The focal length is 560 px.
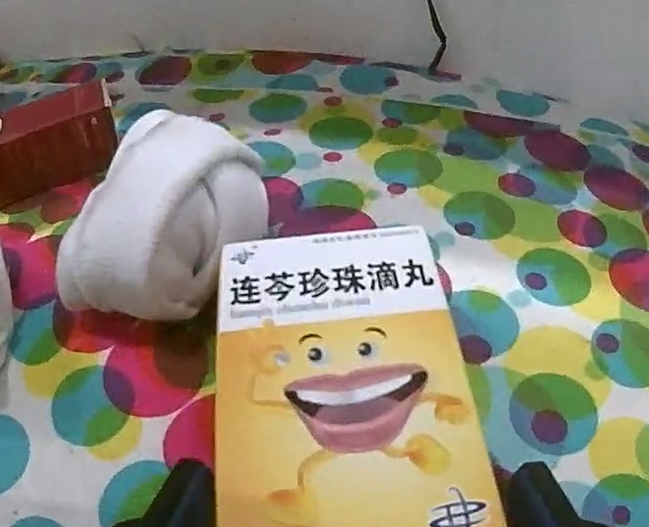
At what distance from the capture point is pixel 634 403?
0.133 metres

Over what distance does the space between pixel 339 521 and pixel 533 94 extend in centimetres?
22.5

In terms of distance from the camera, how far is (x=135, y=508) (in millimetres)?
120

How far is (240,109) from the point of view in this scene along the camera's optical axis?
0.238m

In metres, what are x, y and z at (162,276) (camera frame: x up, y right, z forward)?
(-0.003, -0.039, 0.132)

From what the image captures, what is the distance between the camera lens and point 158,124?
145mm

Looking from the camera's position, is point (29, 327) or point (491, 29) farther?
point (491, 29)

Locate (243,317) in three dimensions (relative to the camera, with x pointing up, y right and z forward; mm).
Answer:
(-12, -18, 120)

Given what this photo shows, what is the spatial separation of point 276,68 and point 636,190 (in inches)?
6.82

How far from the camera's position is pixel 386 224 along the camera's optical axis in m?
0.184

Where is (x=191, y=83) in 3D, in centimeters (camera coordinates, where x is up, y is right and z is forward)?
(8.9, -6.5, 25.8)

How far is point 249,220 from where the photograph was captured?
0.149 m

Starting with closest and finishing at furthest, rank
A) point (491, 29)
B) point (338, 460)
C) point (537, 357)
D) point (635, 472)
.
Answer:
point (338, 460), point (635, 472), point (537, 357), point (491, 29)

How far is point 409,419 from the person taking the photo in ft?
0.332

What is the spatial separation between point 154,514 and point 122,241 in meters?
0.065

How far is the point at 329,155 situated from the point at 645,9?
15.8 centimetres

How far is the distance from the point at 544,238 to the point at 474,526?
0.384 feet

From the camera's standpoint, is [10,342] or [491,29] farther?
[491,29]

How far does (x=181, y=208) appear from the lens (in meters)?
0.131

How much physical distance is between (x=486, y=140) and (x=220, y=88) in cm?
12.5

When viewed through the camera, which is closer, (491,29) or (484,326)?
(484,326)

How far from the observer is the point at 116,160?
141 mm

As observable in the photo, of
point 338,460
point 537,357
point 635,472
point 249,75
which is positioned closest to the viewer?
point 338,460
